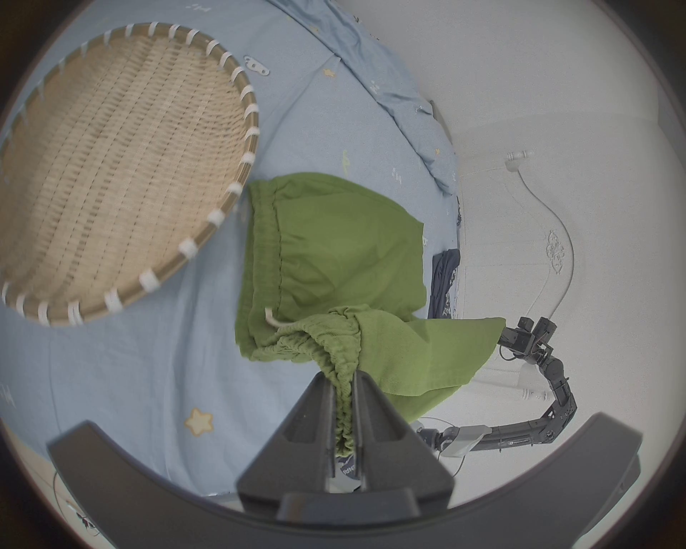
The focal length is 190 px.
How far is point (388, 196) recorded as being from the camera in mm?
416

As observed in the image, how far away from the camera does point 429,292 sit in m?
0.60

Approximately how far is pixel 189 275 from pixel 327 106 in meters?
0.37

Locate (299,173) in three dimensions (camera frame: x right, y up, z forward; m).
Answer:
(-0.058, 0.136, 0.226)

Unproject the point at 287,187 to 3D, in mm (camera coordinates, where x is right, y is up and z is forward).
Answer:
(-69, 108, 212)

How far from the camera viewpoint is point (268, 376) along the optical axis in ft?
0.67

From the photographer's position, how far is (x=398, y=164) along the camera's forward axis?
1.537ft

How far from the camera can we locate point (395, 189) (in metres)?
0.44

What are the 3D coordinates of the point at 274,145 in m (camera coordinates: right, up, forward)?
(-0.092, 0.175, 0.210)

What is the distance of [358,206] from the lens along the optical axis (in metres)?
0.30

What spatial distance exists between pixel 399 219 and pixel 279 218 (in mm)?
294

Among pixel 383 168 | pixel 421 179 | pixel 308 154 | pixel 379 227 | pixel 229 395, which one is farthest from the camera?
pixel 421 179

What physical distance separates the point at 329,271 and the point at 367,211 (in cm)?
15.0

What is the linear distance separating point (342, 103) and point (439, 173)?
0.57 m

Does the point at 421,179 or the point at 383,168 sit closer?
the point at 383,168

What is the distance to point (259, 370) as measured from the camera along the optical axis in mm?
197

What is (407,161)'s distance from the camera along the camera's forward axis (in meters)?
0.52

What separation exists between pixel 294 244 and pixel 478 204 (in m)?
1.24

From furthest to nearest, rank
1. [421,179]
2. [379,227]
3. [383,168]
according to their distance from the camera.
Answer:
[421,179], [383,168], [379,227]

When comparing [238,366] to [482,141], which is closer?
[238,366]

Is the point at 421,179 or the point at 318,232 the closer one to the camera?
the point at 318,232

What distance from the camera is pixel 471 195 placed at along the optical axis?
1003 mm

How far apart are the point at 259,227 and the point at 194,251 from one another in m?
0.10
